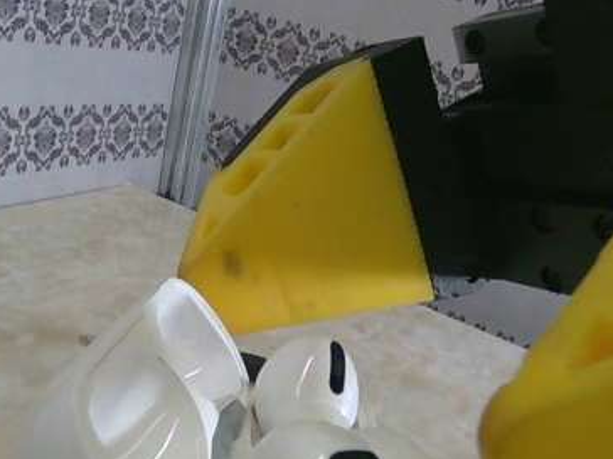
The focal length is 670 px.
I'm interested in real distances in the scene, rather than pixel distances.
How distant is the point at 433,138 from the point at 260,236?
1.92 inches

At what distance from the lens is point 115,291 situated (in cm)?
56.9

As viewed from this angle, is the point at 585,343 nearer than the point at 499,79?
Yes

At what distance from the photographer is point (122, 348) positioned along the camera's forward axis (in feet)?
0.230

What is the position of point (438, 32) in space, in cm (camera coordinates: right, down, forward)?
(14.3, -21.3, 74.2)

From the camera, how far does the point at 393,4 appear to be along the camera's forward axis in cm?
75.9

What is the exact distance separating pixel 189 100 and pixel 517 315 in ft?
1.602

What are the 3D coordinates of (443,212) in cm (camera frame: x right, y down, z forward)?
(3.2, -0.4, 15.5)

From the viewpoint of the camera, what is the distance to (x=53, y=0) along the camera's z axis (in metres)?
0.665

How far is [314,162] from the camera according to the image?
134 millimetres

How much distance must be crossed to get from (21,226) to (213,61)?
344 millimetres

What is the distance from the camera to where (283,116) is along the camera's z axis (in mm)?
147

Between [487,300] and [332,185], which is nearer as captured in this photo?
[332,185]

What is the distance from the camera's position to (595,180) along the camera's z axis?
5.28 inches

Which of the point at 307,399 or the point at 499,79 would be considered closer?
the point at 307,399

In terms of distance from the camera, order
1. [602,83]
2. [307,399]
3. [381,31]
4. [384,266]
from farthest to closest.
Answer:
[381,31], [384,266], [602,83], [307,399]

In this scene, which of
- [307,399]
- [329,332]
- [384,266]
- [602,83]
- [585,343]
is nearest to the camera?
[585,343]

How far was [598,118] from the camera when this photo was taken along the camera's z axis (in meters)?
0.128

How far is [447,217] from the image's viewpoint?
0.156 metres

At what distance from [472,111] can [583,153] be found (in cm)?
2.9

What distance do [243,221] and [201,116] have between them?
0.786 m

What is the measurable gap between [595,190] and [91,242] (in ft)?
1.929

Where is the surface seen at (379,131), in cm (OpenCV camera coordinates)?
(1.5, -2.0, 14.3)
